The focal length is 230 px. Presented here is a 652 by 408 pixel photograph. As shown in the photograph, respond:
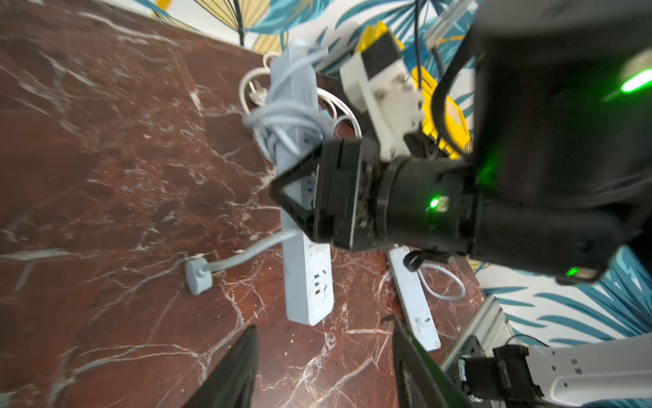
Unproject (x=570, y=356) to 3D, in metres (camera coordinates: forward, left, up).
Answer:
(0.312, -0.337, -0.196)

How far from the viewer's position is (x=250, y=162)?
383 mm

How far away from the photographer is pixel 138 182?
0.276 meters

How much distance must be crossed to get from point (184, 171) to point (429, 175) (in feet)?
1.029

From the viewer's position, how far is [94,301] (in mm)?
215

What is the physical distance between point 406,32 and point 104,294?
868 mm

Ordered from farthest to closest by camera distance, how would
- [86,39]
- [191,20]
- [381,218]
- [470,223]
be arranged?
1. [191,20]
2. [86,39]
3. [381,218]
4. [470,223]

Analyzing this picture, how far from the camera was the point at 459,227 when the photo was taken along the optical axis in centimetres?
12.1

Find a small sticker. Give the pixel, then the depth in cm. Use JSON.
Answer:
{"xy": [418, 320], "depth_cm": 41.3}

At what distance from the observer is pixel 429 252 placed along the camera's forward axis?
0.142 m

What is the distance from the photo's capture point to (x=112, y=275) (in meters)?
0.229

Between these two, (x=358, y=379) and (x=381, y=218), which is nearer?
(x=381, y=218)

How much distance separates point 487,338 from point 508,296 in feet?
0.556

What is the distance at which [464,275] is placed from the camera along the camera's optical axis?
24.97 inches

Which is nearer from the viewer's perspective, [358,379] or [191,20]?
[358,379]

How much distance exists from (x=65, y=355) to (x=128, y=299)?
5.2 centimetres

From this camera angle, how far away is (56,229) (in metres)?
0.221

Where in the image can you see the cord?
[285, 119]

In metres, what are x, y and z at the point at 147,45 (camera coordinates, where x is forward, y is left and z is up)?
(0.363, 0.283, 0.235)
